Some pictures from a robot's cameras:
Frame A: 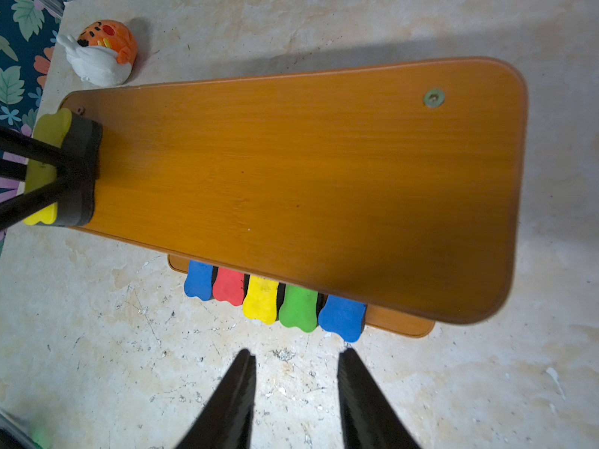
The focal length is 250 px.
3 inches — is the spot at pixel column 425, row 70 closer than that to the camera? no
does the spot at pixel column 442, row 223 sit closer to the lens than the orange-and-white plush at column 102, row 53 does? yes
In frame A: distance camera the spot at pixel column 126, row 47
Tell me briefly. Approximately 14.0 inches.
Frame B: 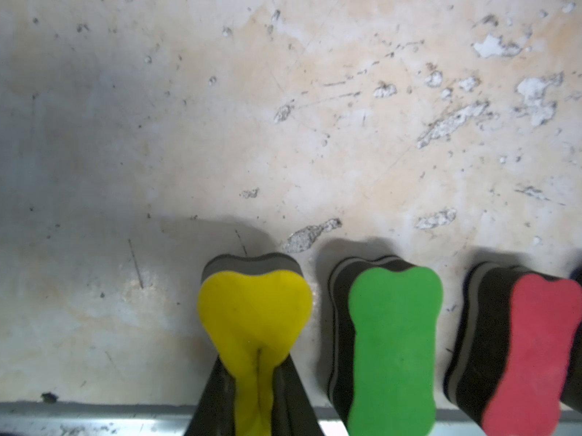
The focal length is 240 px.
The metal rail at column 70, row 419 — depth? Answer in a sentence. Its depth is about 3.6 inches.
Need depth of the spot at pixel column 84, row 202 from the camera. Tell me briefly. 3.4 inches, roughly.
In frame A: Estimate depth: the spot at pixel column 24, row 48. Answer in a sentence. It's 20.0 inches away.
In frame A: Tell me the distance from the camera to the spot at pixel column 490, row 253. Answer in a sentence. It's about 3.6 inches away.
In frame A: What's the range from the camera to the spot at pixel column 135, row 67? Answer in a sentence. It's 15.4 inches away.
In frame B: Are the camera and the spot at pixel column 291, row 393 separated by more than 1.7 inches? yes
